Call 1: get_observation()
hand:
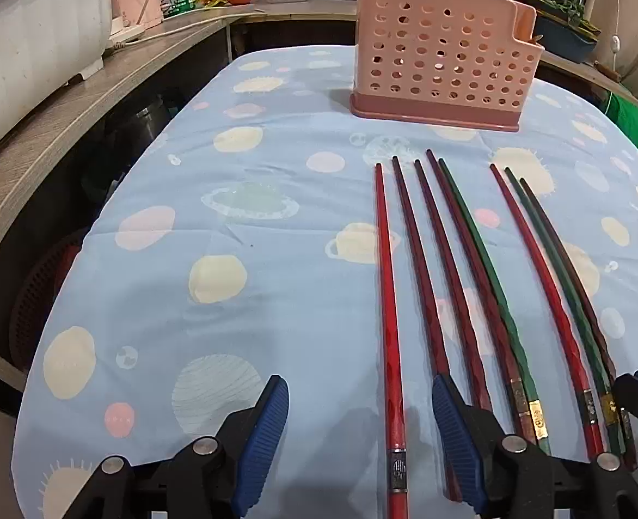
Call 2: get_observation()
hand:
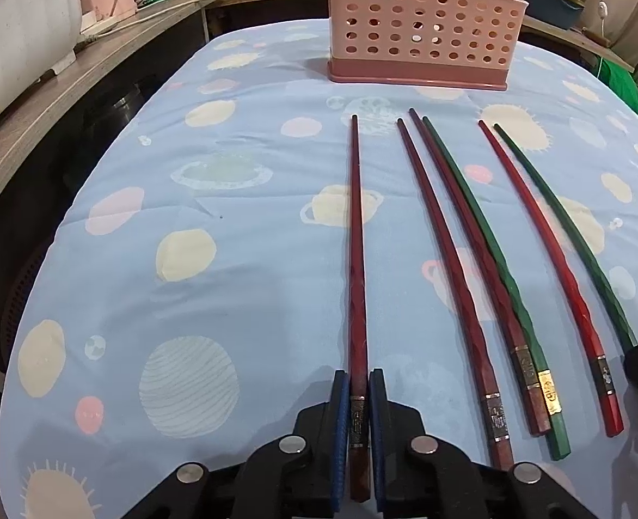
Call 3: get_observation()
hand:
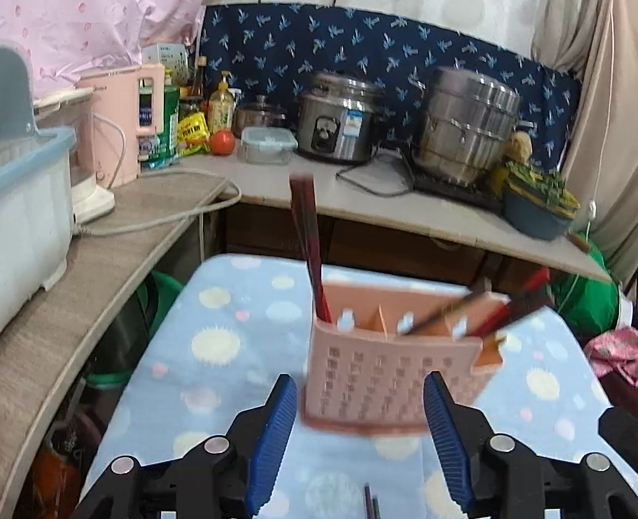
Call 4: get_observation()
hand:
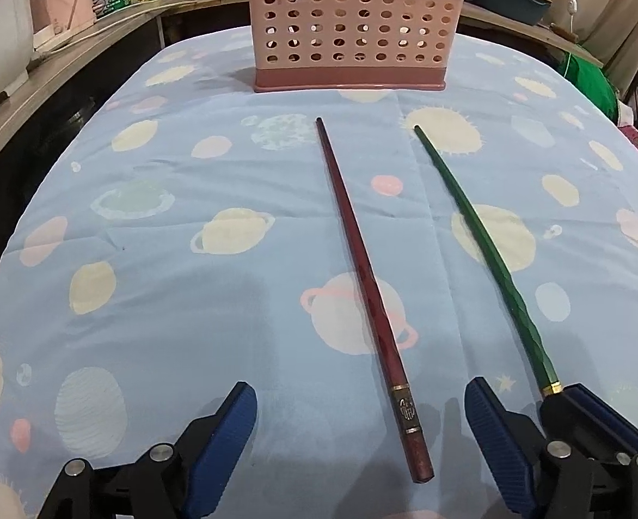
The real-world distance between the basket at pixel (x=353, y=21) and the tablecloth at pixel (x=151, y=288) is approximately 25 centimetres.
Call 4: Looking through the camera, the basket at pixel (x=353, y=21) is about 23 centimetres away.
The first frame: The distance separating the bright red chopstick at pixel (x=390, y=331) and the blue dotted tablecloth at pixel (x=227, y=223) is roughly 13 centimetres.
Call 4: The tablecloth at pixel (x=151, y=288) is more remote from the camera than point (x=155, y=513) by 11 centimetres.
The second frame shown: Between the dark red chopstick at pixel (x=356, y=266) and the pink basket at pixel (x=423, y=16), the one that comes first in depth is the dark red chopstick.
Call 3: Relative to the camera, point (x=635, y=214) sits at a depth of 91 centimetres.
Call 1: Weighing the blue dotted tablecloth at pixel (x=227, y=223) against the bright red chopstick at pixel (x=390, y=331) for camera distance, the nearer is the bright red chopstick.
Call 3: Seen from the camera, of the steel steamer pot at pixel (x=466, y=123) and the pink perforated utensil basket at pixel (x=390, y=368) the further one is the steel steamer pot.
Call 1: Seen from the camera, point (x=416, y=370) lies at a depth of 15 centimetres.
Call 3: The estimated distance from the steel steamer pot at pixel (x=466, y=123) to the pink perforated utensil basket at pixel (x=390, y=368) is 75 centimetres.
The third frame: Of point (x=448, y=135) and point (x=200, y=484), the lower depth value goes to point (x=200, y=484).
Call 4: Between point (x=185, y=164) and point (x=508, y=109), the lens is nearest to point (x=185, y=164).
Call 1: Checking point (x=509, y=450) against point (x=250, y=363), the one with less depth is point (x=509, y=450).
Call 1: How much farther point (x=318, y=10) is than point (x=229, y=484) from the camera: 54 centimetres.
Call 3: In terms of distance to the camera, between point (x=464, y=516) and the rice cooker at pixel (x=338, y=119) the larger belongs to the rice cooker at pixel (x=338, y=119).
